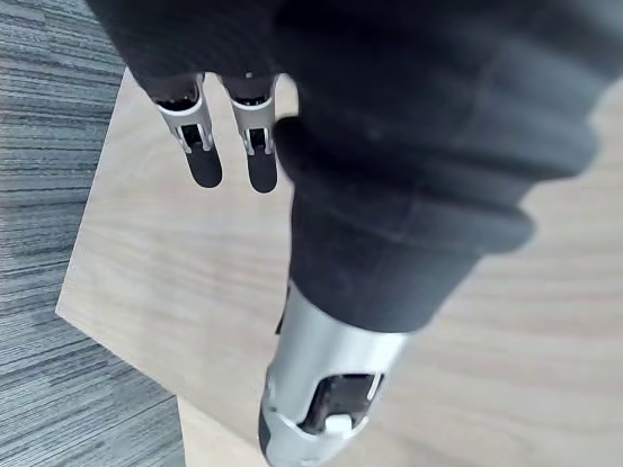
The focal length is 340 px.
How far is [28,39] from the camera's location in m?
0.523

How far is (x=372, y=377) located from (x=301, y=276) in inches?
1.02

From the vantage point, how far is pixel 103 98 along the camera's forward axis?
602 mm

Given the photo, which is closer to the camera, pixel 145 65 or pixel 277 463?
pixel 145 65

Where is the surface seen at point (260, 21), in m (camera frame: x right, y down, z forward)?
(-0.008, -0.032, 0.054)

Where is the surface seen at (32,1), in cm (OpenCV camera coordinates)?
(-42.8, -35.5, 52.6)

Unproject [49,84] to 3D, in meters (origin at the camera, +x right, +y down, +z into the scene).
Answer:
(-0.415, -0.235, 0.543)

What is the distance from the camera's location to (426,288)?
0.061 meters

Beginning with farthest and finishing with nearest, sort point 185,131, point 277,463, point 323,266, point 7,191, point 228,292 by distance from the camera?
point 7,191 → point 228,292 → point 185,131 → point 277,463 → point 323,266

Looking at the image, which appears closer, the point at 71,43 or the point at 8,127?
the point at 8,127

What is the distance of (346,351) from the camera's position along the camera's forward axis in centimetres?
6.6

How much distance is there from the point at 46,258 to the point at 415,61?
2.170 feet

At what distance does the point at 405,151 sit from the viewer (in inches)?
1.91

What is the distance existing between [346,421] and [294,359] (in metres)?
0.017

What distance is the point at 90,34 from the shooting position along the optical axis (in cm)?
58.9

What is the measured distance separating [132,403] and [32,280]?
0.958 ft

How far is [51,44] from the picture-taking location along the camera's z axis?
54.6 centimetres

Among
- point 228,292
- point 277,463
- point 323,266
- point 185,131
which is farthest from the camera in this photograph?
point 228,292

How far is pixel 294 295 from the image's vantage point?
7.0 centimetres

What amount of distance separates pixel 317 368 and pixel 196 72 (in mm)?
63

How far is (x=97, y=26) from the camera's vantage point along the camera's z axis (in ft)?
1.964

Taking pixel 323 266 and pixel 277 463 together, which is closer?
pixel 323 266
